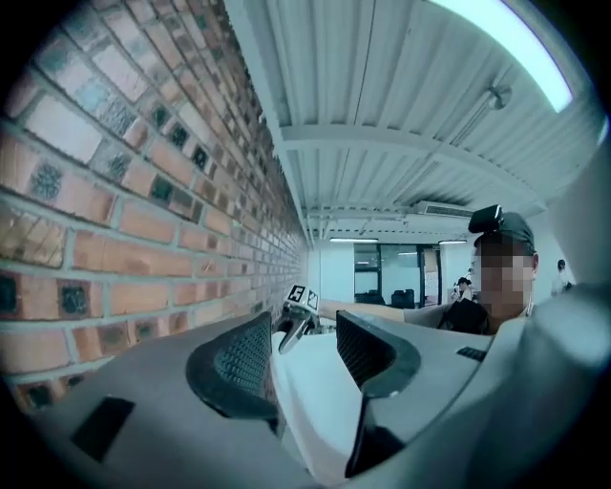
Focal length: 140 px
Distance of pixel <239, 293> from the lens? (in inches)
The depth is 18.6 in.

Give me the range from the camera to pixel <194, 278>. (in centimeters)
The camera is 27.7 cm from pixel <194, 278>.

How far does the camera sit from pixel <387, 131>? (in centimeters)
97.8 cm from the camera.

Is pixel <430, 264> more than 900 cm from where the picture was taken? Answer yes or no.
no

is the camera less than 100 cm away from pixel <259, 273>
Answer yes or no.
yes

